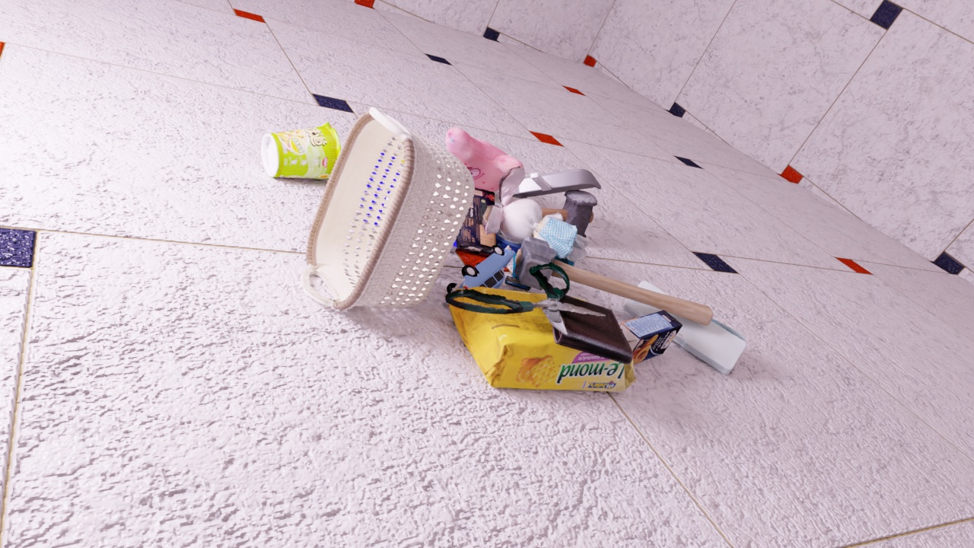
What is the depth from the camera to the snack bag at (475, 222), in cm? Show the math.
Opposite edges: (493, 192), (471, 252)
Physical size across the view ≈ 11.0 cm
Size in pixels = √((493 − 471)² + (252 − 192)²) = 64 px
Focal length ≈ 700 px
Distance = focal length × physical size / size in pixels = 700 × 11.0 / 64 = 120.3 cm
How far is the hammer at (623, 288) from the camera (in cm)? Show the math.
Opposite edges: (553, 262), (712, 315)
Physical size across the view ≈ 26.6 cm
Size in pixels = √((712 − 553)² + (315 − 262)²) = 168 px
Distance = focal length × physical size / size in pixels = 700 × 26.6 / 168 = 110.8 cm
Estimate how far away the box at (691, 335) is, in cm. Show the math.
Opposite edges: (625, 300), (734, 367)
Physical size across the view ≈ 21.4 cm
Size in pixels = √((734 − 625)² + (367 − 300)²) = 128 px
Distance = focal length × physical size / size in pixels = 700 × 21.4 / 128 = 117.0 cm
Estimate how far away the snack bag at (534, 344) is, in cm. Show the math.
Opposite edges: (471, 355), (633, 364)
Physical size across the view ≈ 21.8 cm
Size in pixels = √((633 − 471)² + (364 − 355)²) = 162 px
Distance = focal length × physical size / size in pixels = 700 × 21.8 / 162 = 94.2 cm
